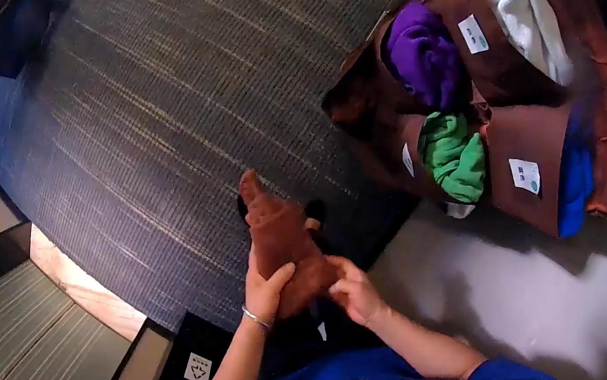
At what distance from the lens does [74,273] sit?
101.2 centimetres

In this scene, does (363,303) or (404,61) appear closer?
(404,61)

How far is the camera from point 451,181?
1.195 ft

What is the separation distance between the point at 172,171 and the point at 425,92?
0.971m

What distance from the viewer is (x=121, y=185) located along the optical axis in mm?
963

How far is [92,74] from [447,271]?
1568 millimetres

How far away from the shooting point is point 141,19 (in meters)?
0.822

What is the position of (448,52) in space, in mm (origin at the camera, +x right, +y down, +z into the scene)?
(205, -184, 295)

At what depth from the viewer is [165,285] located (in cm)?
107.7

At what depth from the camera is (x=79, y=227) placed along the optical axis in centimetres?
97.3

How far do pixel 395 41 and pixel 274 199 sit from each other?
30.0cm

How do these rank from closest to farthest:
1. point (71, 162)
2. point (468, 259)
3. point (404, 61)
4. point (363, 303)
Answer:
point (404, 61)
point (363, 303)
point (468, 259)
point (71, 162)

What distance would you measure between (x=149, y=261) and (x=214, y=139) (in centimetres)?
64.0

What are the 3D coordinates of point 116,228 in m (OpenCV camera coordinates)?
(-0.849, 0.188, 1.005)

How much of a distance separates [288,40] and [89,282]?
152.8 cm

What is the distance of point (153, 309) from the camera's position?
1.098 meters

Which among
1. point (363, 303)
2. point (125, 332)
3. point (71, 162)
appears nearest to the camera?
point (363, 303)

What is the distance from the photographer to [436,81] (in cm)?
31.3

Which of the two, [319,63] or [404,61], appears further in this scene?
[319,63]

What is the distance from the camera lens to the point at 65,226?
963 millimetres

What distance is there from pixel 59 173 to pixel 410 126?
57.56 inches

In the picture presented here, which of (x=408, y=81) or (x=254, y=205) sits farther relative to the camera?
(x=254, y=205)

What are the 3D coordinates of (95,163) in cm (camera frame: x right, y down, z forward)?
(-91.2, -11.2, 92.0)
